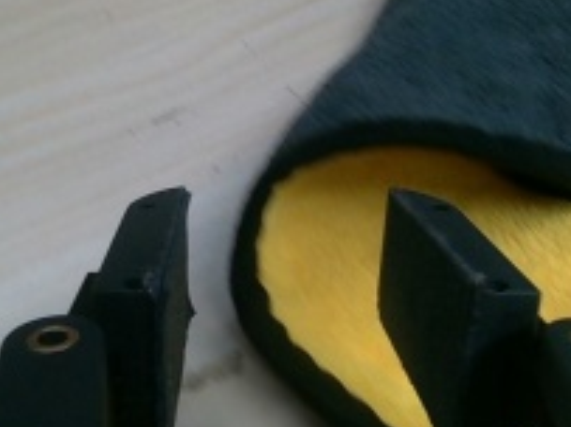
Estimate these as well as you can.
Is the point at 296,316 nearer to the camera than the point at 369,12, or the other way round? That's the point at 296,316.
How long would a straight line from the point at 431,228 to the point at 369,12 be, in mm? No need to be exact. I get 175 mm.
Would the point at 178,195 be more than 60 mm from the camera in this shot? yes
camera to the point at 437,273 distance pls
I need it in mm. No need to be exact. The depth is 87 mm.
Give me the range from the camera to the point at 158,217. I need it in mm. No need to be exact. It's about 91 mm away.
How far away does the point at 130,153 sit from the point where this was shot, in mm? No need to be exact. About 191 mm from the camera.
